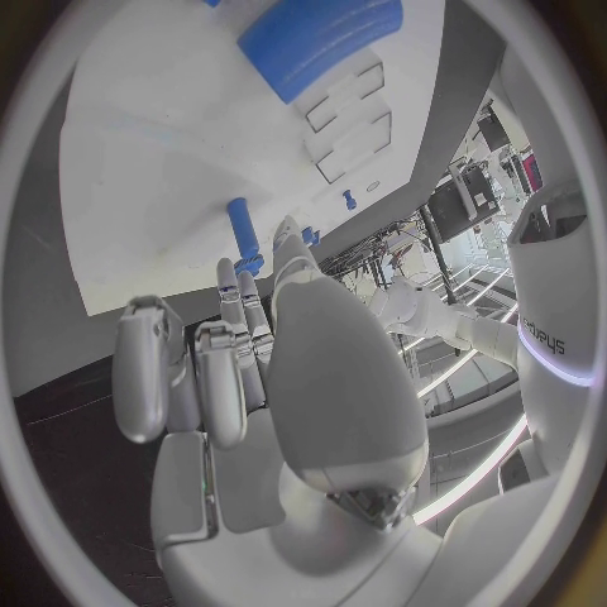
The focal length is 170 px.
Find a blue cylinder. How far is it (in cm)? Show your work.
Pixel: (243, 228)
Endpoints: (235, 200), (252, 257)
Apparent span = sqrt((252 - 235)^2 + (257 - 200)^2) = 59 px
True span ≈ 4.2 cm
Distance from the camera = focal length * true span / apparent span = 170 * 4.2 / 59 = 12.1 cm
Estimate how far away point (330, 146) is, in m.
0.104
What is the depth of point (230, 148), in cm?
8.8
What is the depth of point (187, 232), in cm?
13.5
